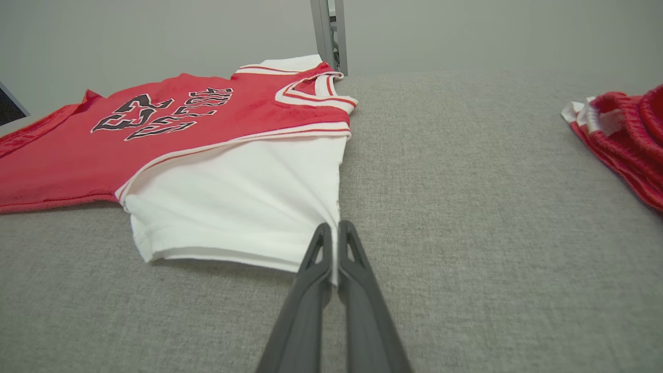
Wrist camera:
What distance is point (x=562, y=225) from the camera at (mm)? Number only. 138
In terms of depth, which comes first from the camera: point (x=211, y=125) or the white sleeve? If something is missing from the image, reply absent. white sleeve
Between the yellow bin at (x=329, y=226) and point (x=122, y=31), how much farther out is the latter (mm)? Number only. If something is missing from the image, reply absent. absent
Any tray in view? No
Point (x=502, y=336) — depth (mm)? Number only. 104
